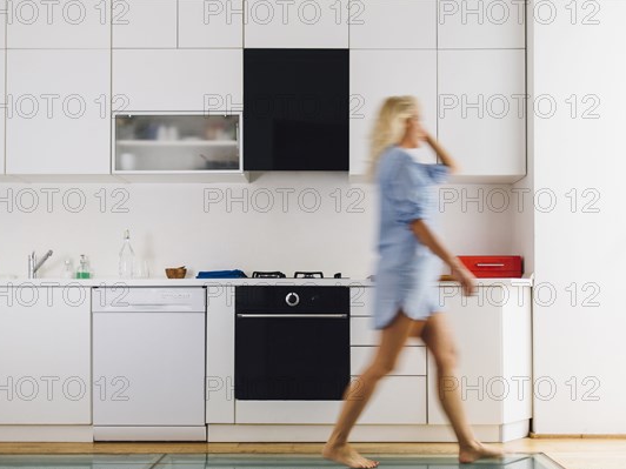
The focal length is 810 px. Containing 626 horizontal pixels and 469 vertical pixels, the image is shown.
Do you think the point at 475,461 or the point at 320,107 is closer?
the point at 475,461

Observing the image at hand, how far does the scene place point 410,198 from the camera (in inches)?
118

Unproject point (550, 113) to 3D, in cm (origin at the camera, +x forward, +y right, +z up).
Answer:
(415, 121, 62)

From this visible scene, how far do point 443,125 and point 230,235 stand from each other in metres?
1.34

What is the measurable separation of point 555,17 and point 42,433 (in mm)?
3326

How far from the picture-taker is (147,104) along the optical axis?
14.1 ft

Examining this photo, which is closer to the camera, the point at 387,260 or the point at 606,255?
the point at 387,260

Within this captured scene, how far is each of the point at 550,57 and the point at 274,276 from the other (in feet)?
5.95

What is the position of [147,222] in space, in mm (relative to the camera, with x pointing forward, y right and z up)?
(4648, -942, 67)

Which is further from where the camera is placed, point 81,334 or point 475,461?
point 81,334

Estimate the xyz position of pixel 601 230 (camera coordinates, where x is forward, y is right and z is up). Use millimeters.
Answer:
(4115, 1464, 18)

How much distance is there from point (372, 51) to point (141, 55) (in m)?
1.22

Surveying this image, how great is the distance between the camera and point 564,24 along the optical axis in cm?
415

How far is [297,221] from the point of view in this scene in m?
4.63

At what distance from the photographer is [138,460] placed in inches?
136

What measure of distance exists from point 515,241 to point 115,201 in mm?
2273

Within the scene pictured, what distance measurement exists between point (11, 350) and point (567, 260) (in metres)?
2.81

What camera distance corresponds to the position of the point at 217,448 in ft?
12.6

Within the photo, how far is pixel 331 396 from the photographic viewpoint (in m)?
3.98

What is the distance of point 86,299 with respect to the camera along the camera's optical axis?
13.2 feet

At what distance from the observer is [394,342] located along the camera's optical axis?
304 centimetres
